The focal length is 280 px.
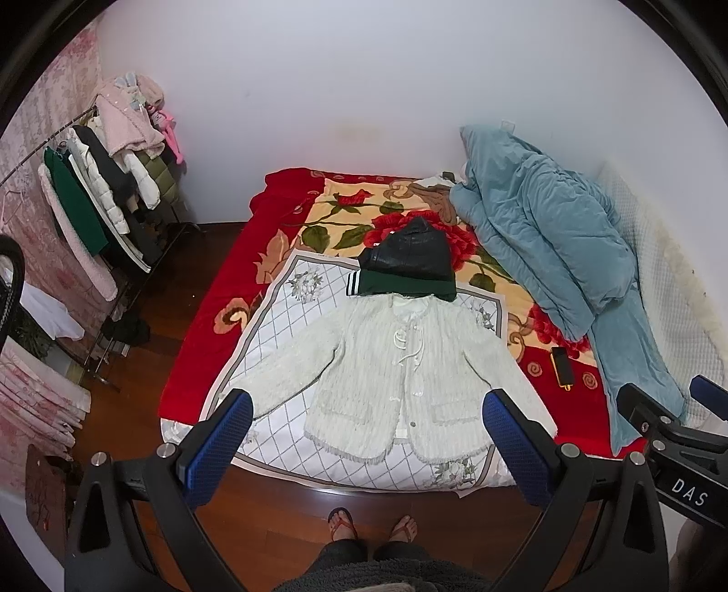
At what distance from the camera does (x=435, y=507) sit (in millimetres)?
1013

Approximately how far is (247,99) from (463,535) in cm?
246.4

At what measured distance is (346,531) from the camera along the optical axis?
0.867m

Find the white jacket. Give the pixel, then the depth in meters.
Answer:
[401,373], 0.821 meters

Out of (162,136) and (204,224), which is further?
(204,224)

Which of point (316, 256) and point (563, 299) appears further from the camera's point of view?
point (316, 256)

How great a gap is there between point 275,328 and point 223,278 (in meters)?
0.352

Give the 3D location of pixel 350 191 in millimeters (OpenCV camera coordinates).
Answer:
(-73, -643, 1385)

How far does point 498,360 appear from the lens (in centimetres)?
83.6

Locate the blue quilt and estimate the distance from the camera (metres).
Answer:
(546,237), 0.893 metres

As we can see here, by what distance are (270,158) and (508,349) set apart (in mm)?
1608

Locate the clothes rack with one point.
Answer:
(105, 191)

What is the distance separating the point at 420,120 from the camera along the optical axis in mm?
1173

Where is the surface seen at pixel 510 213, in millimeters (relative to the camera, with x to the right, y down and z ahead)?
(625, -419, 1020)

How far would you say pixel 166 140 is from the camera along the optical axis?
1.156m

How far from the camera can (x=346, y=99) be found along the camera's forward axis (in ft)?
3.648

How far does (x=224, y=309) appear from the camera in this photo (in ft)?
3.135

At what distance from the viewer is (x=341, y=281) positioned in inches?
40.38

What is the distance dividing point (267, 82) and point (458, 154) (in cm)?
111.2
